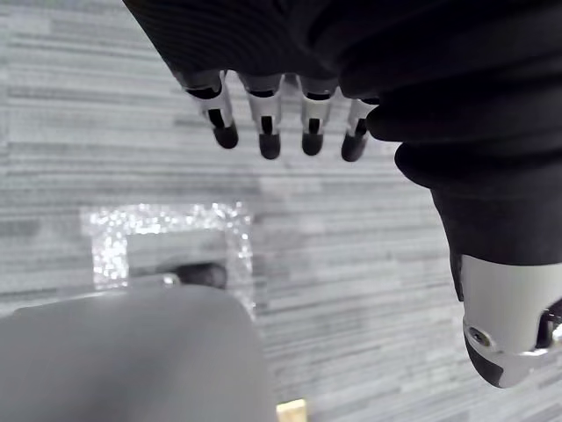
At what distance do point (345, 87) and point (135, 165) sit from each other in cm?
60.4

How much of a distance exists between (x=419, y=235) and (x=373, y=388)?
448 millimetres

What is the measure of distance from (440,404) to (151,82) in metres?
1.16

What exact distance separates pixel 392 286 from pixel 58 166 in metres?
0.84

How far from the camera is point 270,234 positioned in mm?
646

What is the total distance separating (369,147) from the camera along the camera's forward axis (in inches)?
29.96

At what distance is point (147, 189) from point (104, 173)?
3.36 inches

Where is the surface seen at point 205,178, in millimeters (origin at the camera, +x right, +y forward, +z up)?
(-190, 604, 92)

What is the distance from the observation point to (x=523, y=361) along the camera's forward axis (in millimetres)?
80

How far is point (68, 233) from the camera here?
52.0 cm

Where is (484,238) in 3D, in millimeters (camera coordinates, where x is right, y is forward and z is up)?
(44, 59, -4)

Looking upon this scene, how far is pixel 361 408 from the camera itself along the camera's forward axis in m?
0.69

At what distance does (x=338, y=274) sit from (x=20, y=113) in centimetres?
76.7

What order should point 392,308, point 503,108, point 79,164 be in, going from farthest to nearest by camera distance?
point 392,308
point 79,164
point 503,108

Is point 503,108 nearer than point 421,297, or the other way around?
point 503,108

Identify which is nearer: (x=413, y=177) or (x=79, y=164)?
(x=413, y=177)

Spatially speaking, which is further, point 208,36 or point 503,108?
point 208,36

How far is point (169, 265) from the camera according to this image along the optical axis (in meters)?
0.57

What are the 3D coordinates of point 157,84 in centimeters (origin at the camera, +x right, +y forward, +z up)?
(-28.9, 58.8, 29.9)

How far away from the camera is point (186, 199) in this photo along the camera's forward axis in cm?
58.9

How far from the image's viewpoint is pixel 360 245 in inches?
28.63

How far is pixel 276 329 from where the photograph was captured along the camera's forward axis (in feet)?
2.08

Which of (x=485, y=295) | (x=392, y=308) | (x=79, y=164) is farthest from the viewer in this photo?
(x=392, y=308)
